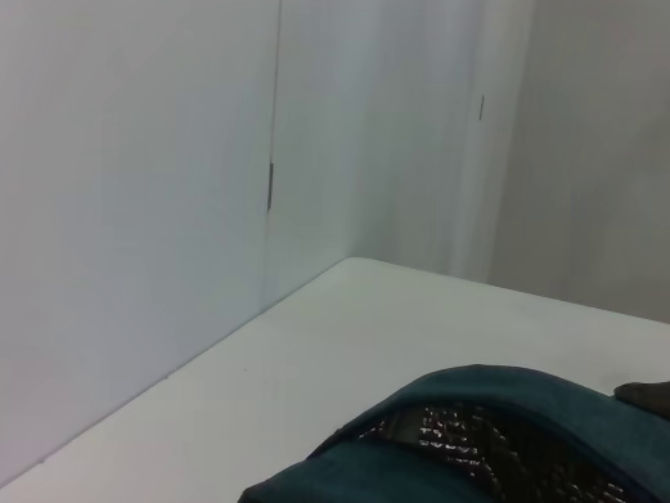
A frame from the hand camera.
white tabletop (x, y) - (x=316, y=373)
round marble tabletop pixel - no round marble tabletop in view
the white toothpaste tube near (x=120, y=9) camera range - white toothpaste tube not found
